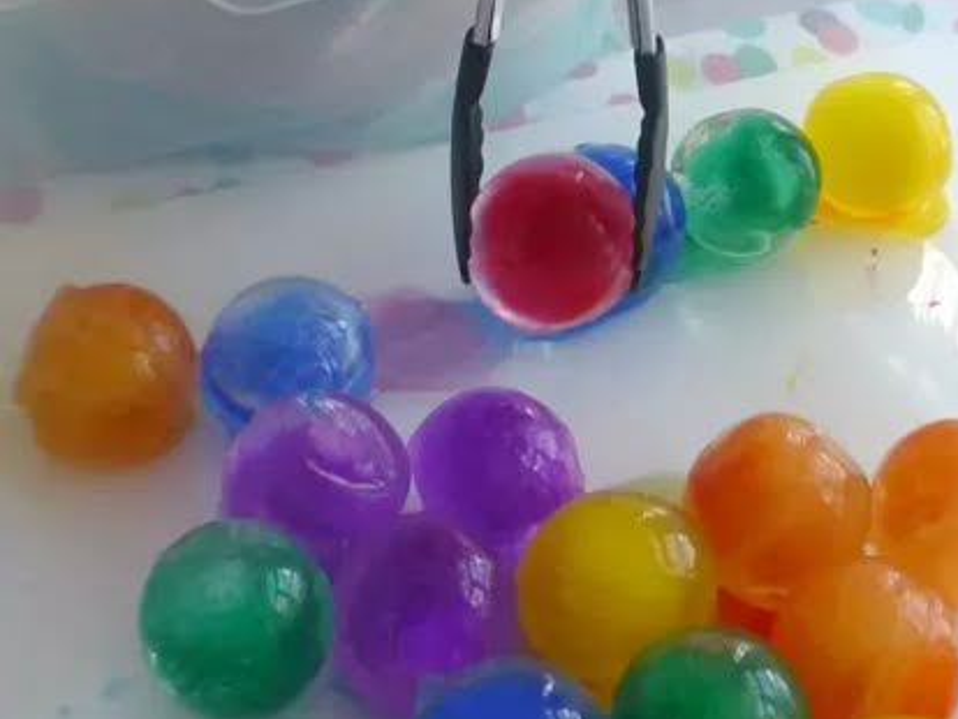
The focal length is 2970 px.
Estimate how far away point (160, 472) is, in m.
0.763
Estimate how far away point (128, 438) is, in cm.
75.4
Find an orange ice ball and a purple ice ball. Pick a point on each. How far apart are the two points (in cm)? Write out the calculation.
Orange ice ball: pixel (107, 377), depth ≈ 74.6 cm
Purple ice ball: pixel (415, 613), depth ≈ 69.3 cm
Difference across the image ≈ 9.5 cm
Depth difference = 74.6 - 69.3 = 5.3 cm
Distance = √(difference across the image² + depth difference²) = √(9.5² + 5.3²) = 10.9 cm
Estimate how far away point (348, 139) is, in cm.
88.7
